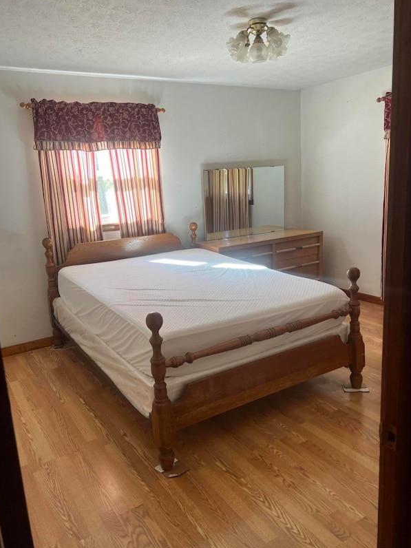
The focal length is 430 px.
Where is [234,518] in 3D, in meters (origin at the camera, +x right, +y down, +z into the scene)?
(0.13, 1.06, 1.87)

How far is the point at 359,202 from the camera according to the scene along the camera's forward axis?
4.60 metres

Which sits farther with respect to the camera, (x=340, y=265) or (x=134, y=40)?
(x=340, y=265)

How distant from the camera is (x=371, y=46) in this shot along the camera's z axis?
3347 mm

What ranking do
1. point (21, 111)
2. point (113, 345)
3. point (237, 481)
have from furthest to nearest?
point (21, 111), point (113, 345), point (237, 481)

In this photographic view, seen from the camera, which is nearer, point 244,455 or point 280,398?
point 244,455

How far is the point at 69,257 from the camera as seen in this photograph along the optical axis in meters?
3.80

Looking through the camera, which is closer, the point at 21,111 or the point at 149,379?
the point at 149,379

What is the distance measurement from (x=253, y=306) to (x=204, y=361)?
1.57 feet

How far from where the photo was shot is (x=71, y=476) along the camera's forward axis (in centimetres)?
218

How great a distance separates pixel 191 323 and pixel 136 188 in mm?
2156

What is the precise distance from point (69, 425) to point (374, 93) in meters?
4.00

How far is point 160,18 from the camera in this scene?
2.49m

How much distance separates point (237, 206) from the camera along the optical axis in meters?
4.70

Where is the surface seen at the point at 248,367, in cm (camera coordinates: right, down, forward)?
(24, 51, 237)

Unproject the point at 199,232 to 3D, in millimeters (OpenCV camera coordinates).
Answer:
(-67, -448, 4631)

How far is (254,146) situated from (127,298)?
2826mm

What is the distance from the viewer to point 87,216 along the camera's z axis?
3.89 meters

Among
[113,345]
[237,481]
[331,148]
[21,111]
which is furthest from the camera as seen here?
[331,148]

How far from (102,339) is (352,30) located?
264cm

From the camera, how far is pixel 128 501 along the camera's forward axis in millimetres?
1996

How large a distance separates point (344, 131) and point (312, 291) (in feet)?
8.47

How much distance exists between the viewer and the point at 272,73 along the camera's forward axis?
4034 millimetres
